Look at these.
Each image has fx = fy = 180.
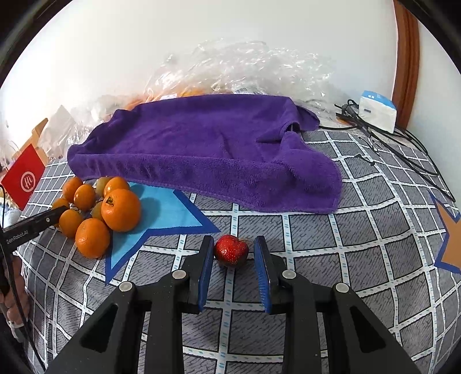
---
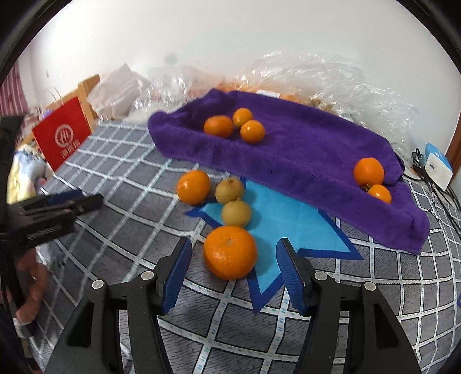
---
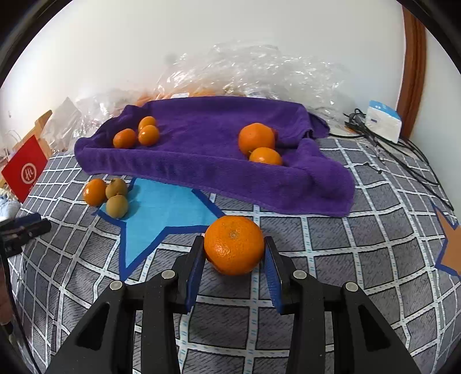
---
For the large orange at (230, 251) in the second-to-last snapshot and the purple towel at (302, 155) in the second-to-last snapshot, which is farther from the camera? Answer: the purple towel
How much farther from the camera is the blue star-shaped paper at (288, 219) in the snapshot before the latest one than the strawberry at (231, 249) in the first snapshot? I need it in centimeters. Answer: 5.3 cm
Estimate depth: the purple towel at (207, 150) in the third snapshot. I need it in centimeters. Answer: 22.3 cm
